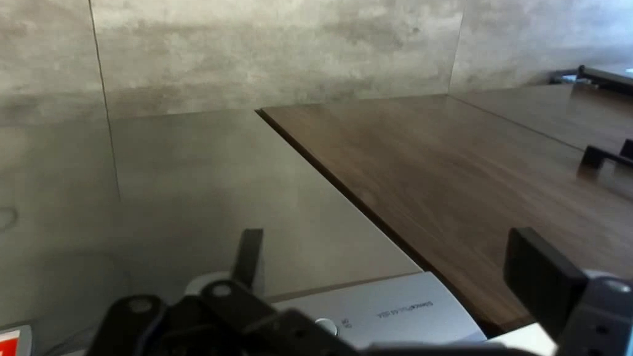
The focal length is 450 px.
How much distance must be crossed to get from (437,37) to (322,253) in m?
0.828

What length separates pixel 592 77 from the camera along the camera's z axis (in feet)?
4.487

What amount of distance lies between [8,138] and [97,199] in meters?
0.301

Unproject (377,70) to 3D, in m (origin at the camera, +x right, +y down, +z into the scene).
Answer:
(0.148, -0.263, 1.112)

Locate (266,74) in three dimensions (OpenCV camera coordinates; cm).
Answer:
(-11.2, -22.8, 99.6)

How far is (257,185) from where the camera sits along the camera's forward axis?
0.639m

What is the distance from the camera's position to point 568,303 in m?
0.126

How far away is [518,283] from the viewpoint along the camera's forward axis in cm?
15.3

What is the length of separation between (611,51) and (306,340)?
1698 mm

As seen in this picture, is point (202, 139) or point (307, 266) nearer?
point (307, 266)

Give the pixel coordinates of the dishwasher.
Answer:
[202,189]

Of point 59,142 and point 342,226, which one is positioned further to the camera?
point 59,142

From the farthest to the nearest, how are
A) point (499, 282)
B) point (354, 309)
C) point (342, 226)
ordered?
point (342, 226)
point (499, 282)
point (354, 309)

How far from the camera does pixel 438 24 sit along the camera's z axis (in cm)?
112.6

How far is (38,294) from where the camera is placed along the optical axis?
1.363 feet

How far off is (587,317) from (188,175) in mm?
615

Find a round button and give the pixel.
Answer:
[327, 324]

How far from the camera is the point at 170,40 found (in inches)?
34.67

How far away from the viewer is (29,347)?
35.6 cm
